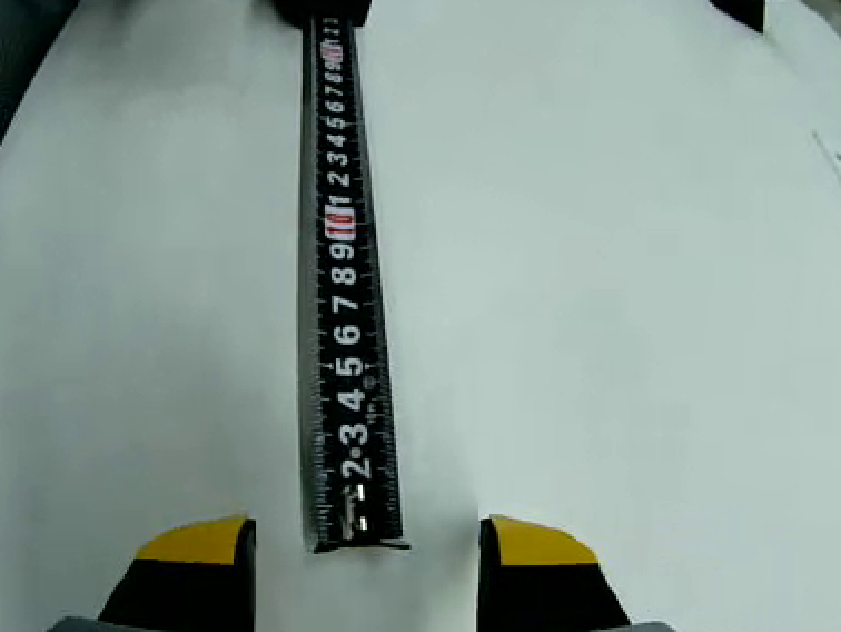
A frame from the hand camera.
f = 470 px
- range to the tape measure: 0.13m
